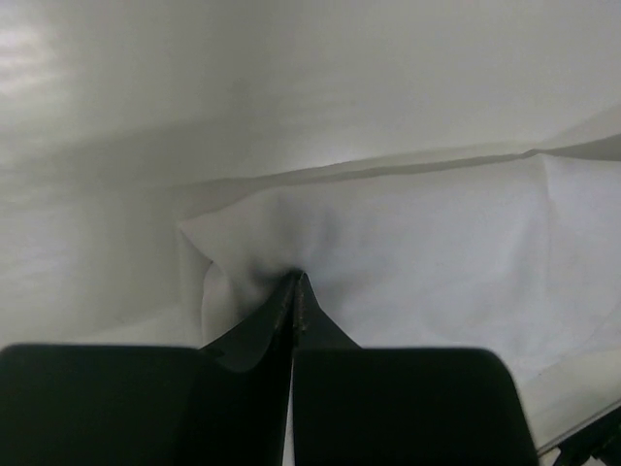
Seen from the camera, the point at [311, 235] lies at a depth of 6 inches.
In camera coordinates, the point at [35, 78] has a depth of 3 inches.
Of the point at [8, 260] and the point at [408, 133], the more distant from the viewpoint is the point at [408, 133].
